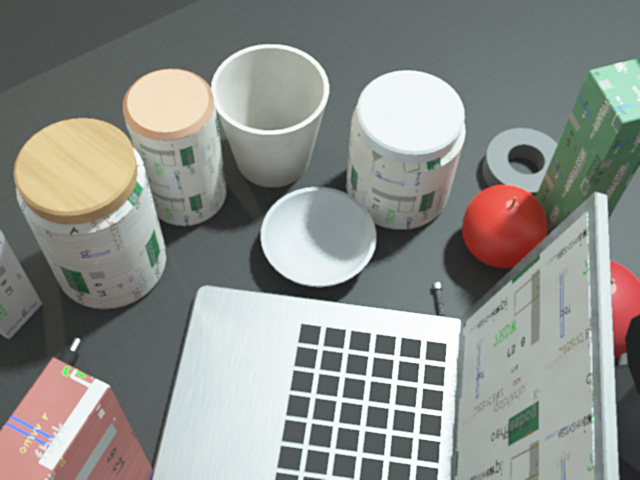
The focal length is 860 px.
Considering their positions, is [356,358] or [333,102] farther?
[333,102]

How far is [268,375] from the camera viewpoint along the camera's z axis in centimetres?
62.6

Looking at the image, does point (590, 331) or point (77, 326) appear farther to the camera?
point (77, 326)

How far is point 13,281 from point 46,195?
0.093 metres

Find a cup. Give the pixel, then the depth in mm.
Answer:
(271,104), 734 mm

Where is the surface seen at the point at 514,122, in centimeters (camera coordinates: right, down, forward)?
(17.4, -10.5, 76.9)

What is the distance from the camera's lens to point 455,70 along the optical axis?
79.9 cm

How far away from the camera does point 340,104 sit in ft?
2.543

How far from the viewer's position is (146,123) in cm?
60.5

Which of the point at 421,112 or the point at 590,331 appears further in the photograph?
the point at 421,112

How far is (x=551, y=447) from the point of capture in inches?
18.33

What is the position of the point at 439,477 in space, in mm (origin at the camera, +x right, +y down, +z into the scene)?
(82, 164, 590)

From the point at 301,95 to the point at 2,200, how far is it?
0.264 m

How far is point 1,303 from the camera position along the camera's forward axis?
616 mm

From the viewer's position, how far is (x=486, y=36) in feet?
2.698

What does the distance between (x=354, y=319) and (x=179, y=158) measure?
17.8 centimetres

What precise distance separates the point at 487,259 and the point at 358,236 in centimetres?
10.4

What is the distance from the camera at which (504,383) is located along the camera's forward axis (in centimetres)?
54.5

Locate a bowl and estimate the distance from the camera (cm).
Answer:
[318,236], 69.8 cm
